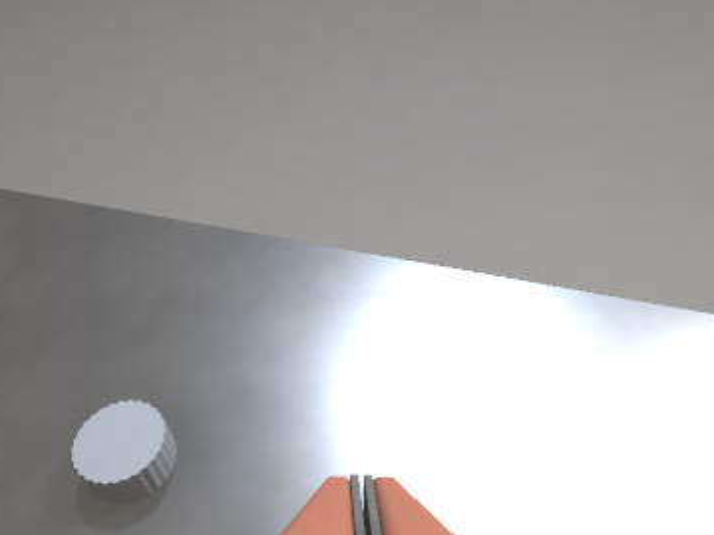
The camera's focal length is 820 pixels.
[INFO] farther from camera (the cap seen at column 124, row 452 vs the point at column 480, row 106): the point at column 480, row 106
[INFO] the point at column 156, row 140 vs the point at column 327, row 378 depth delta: 4.9 ft
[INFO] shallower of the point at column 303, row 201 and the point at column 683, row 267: the point at column 683, row 267
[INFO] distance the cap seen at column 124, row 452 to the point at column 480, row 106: 5.0 ft
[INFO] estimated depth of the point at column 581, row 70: 5.9 ft
